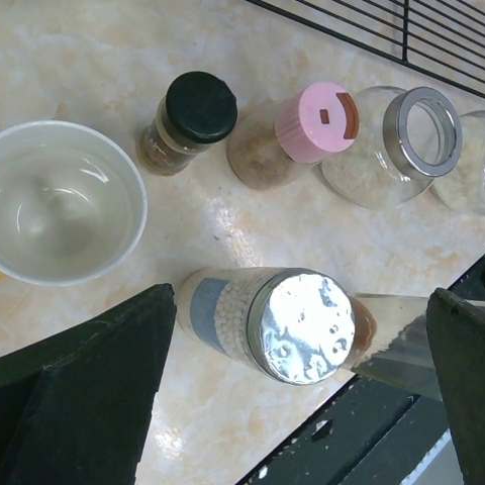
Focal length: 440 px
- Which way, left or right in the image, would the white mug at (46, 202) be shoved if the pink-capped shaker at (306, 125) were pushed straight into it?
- left
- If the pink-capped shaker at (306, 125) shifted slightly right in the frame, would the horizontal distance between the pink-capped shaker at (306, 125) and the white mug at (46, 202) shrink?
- no
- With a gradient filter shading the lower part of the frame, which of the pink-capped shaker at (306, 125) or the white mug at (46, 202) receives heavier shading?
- the white mug
